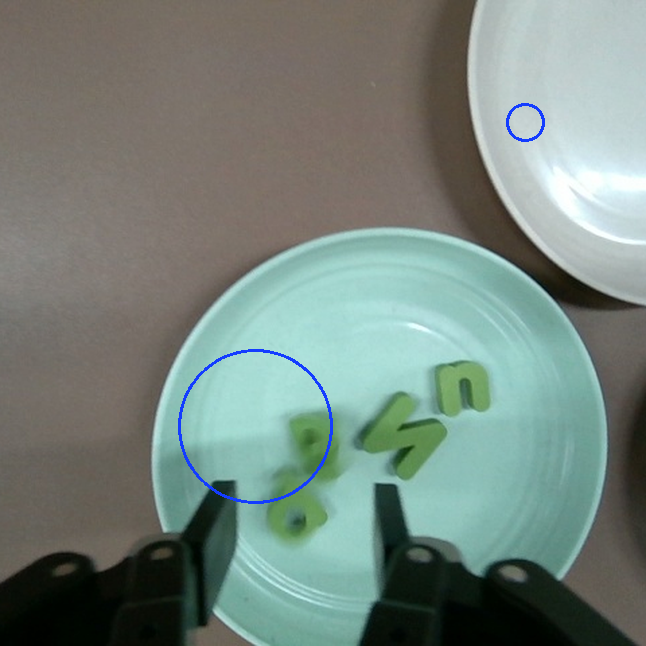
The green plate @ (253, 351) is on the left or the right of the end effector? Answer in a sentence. Aligning the TCP with the green plate @ (253, 351) requires a shift to the left.
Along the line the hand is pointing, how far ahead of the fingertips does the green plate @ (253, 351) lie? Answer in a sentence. The approach-axis offset between the TCP and the green plate @ (253, 351) is 7.1 centimetres.
